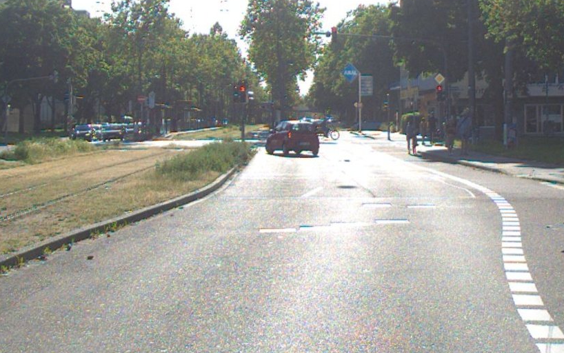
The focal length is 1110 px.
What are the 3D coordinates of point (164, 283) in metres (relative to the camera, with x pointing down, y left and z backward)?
(0.97, 1.12, -10.85)

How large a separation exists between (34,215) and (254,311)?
9460 mm

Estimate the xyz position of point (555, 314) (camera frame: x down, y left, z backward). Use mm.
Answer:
(1081, -2238, -9053)

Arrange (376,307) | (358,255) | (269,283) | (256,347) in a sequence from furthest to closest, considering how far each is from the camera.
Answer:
(358,255) > (269,283) > (376,307) > (256,347)

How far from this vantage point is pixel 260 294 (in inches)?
393

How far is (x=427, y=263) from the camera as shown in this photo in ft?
39.7

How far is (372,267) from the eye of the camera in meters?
12.0

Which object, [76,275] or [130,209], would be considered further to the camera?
[130,209]

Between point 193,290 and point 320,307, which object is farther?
point 193,290

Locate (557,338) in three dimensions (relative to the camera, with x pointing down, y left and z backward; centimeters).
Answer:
(113, -203, -813)

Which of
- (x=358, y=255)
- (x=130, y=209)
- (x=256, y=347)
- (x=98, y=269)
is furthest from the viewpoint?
(x=130, y=209)

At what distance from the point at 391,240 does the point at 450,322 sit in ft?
18.7

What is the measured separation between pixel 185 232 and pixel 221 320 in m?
7.27

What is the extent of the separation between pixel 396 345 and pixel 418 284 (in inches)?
111

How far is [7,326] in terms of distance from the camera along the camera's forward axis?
8.61m

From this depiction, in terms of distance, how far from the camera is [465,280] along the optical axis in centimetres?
1092

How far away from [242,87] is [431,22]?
11.0 meters

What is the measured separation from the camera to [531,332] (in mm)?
8429

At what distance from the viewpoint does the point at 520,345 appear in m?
7.89

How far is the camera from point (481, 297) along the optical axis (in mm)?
9988

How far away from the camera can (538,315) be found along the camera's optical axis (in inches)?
360

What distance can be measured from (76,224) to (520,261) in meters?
6.63
